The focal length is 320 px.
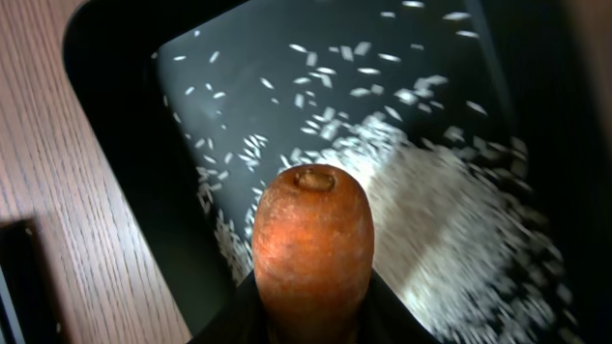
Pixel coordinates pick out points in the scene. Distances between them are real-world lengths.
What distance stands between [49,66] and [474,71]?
0.752 ft

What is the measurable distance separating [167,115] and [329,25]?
9.8 cm

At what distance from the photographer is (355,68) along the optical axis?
156mm

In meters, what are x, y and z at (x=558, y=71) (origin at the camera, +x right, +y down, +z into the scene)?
(0.119, -0.048, 0.145)

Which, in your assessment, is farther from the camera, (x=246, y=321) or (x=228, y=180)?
(x=228, y=180)

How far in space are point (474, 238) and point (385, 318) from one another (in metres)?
0.122

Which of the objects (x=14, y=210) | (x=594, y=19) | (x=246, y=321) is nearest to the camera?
(x=246, y=321)

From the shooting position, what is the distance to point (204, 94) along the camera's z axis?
0.167 meters

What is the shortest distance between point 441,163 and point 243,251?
117mm

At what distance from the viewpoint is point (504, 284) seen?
164 millimetres

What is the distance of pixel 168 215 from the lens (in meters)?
0.159

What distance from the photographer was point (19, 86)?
18.3cm

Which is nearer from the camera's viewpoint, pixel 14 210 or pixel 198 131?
pixel 198 131

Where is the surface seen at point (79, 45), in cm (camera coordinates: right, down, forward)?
(-9.7, -5.4, 13.4)

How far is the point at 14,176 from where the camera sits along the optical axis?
193 millimetres

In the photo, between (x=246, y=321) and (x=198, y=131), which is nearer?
(x=246, y=321)

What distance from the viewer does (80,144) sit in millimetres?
184

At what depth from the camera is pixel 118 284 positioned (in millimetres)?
196

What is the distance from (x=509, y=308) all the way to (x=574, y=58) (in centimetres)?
12.9

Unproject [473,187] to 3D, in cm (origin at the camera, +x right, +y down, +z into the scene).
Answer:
(8.5, 0.8, 15.8)

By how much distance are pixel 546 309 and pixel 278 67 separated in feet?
0.621

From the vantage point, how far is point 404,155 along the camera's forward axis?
160 millimetres

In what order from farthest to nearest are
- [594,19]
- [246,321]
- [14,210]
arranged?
[14,210], [594,19], [246,321]
